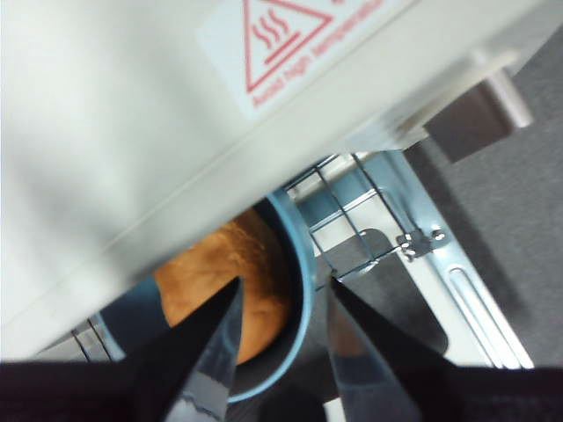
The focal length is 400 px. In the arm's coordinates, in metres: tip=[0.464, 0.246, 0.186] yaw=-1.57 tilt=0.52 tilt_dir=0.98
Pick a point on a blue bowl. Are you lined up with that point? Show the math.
Blue bowl: pixel (134, 320)
Going straight down, the gripper lands at: (312, 272)
Error right in the picture ≈ -0.107 m
Error up in the picture ≈ -0.041 m
Picture right, in the arm's axes = (cos(yaw), sin(yaw)) = (cos(-1.57), sin(-1.57)) = (0.001, -1.000)
Picture up, in the arm's axes = (-sin(yaw), cos(yaw)) = (1.000, 0.001)
Move = error right × picture right + error up × picture up = -0.107 × (0.001, -1.000) + (-0.041) × (1.000, 0.001) = (-0.041, 0.107) m
New position = tip + move = (0.464, 0.246) + (-0.041, 0.107) = (0.423, 0.353) m
Length of the move = √((-0.041)² + 0.107²) = 0.115 m
Lined up (within 0.02 m)? 0.115 ≥ 0.02, so no
